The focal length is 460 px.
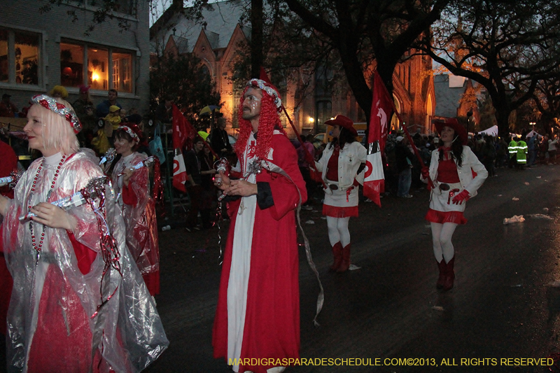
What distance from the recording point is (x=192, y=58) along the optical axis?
3062 centimetres

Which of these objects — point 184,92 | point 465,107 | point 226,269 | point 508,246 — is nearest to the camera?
point 226,269

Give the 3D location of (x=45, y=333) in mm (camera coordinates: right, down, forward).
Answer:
(-1413, 885, 2787)

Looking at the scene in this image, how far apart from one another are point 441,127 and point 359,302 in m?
2.45

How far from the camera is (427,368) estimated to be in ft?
12.5

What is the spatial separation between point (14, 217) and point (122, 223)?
25.9 inches

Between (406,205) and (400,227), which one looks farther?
(406,205)

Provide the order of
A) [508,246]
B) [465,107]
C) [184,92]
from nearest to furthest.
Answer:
[508,246] < [184,92] < [465,107]

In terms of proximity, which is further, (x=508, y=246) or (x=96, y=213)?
(x=508, y=246)

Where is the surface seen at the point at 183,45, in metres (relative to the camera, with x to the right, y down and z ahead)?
(-9.67, -14.03, 46.19)

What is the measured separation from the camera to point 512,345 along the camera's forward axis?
4.21 m

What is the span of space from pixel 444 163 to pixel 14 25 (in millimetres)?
14106

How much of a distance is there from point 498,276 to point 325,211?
2.53 m

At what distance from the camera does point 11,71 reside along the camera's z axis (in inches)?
571

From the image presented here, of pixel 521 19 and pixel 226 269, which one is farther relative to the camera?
pixel 521 19

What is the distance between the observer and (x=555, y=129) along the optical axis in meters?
55.9

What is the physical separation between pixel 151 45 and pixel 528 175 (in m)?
30.5

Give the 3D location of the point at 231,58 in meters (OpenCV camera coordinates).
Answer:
(-4.86, -12.79, 46.22)

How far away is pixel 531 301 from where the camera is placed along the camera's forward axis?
5.38 m

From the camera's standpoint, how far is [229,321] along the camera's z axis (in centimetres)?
337

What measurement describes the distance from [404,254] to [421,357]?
3756 millimetres

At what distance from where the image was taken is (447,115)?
68.1 meters

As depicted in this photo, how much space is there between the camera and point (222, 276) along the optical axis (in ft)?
11.6
